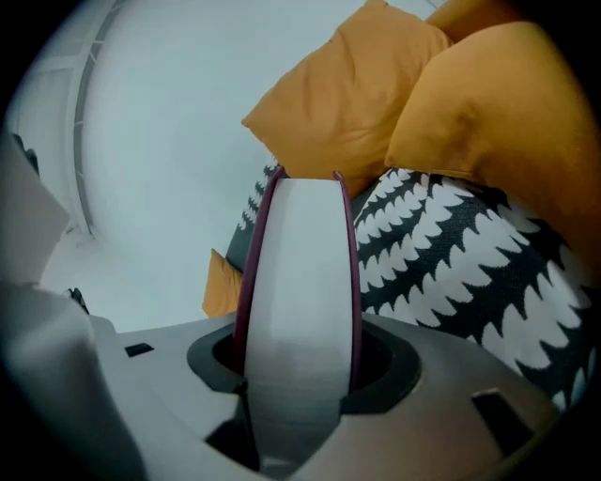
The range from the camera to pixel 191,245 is 0.666 meters.
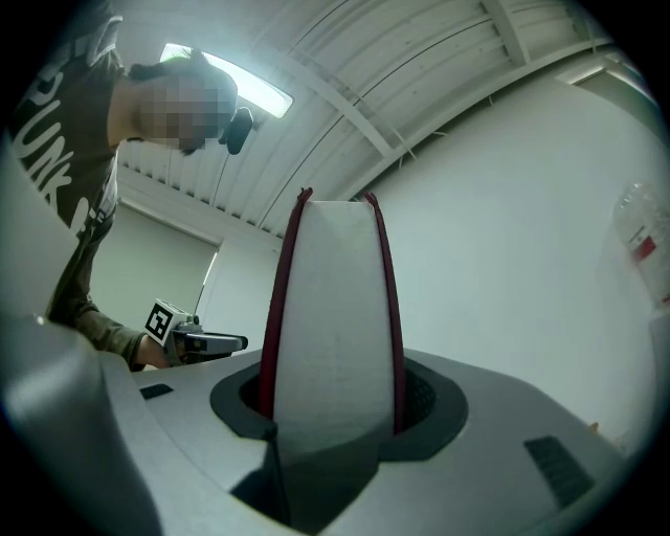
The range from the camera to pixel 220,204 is 1.702 meters.
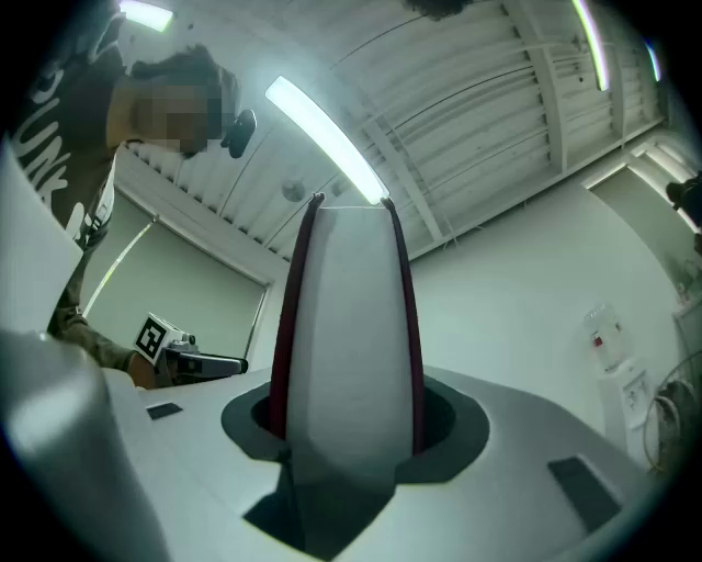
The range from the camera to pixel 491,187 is 1.366 meters.
